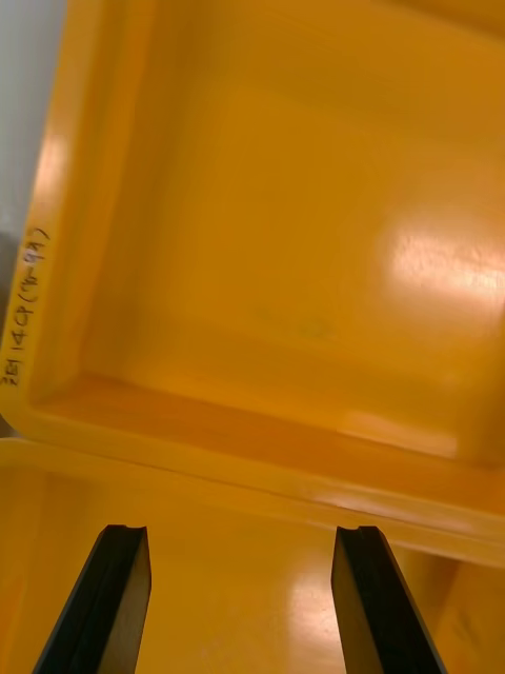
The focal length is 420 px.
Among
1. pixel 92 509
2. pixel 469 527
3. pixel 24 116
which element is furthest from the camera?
pixel 92 509

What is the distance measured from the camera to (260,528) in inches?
11.38

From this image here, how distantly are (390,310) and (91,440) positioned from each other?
0.647 feet

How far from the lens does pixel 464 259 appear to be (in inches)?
10.62

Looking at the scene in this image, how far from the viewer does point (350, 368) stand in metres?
0.276

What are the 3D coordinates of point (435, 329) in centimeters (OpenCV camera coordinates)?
(12.7, -0.5, 27.5)

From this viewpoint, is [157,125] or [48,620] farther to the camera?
[48,620]

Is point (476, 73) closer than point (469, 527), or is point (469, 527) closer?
point (469, 527)

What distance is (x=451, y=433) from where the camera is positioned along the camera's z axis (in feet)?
0.943

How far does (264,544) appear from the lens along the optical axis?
29.1cm

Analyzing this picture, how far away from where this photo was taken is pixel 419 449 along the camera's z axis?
28.8 cm

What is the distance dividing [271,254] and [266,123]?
7.9cm

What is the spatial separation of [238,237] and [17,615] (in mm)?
304

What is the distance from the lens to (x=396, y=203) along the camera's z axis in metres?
0.262

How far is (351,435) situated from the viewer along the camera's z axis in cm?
28.3

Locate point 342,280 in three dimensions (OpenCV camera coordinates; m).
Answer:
(0.064, -0.036, 0.268)

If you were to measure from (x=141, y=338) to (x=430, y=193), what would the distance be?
207mm

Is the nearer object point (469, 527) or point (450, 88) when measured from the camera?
point (469, 527)

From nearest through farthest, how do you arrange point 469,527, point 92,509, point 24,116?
point 469,527 < point 24,116 < point 92,509

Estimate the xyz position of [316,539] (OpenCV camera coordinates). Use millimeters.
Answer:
(51, 144, 293)

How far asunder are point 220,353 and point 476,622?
0.831ft

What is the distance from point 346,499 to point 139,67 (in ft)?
0.888

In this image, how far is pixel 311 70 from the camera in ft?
0.816
